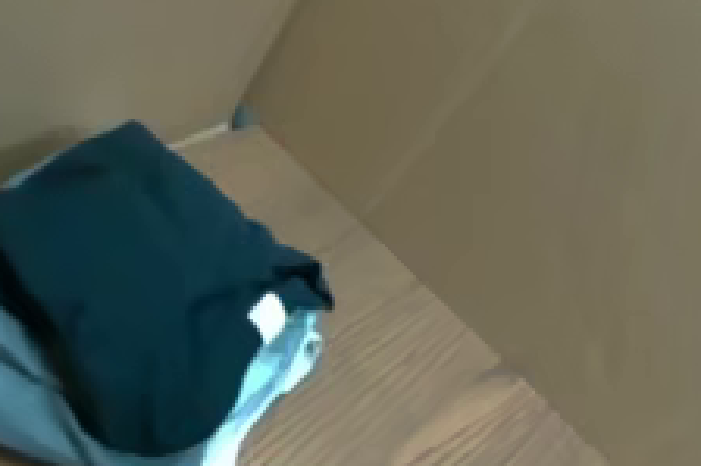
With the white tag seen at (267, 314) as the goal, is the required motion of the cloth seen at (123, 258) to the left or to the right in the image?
Right.
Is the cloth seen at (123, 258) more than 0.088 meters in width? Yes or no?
Yes.
